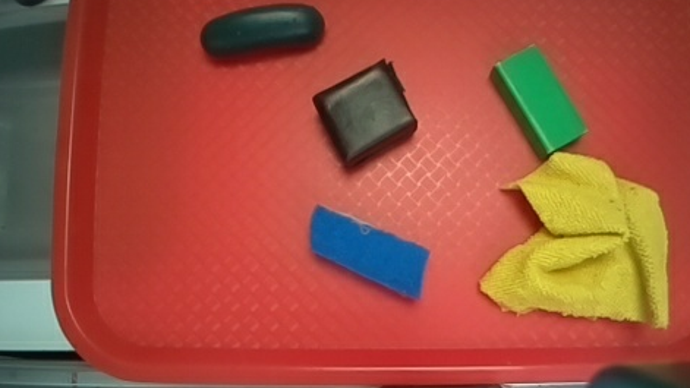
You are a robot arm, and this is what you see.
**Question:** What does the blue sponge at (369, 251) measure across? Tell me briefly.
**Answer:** Maybe 2.7 centimeters.

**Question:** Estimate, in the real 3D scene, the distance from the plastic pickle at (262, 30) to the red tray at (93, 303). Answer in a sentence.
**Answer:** It comes to 18.0 centimeters.

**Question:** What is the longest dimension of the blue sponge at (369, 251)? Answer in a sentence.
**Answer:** I'd say 6.5 centimeters.

